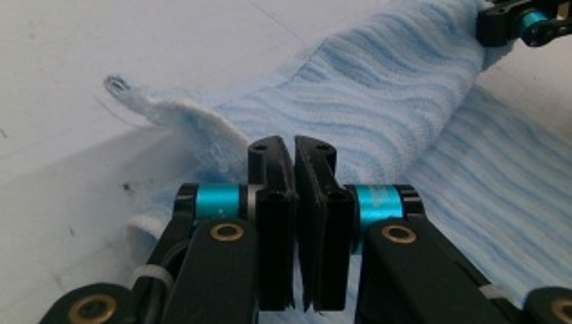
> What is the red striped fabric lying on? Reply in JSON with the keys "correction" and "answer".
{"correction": "The striped fabric is light blue, not red.", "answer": "a white surface"}
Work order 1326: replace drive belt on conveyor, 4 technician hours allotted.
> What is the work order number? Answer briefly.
1326
> Checking: how far is the cloth at <370, 114> from my camera right now in inches?
8.2
> Report the point-to-point distance between the surface at <402, 109> and the cloth at <370, 114>. Report lengths in inches.
0.8
> Work out how far the surface at <55, 147> is from the camera's viewpoint. Report lengths in inches.
6.1
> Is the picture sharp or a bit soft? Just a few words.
A bit soft and grainy
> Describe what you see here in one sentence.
A black gripper with teal parts is in front of a light blue striped cloth on a white surface, with part of another similar device holding or touching the cloth at the upper right.
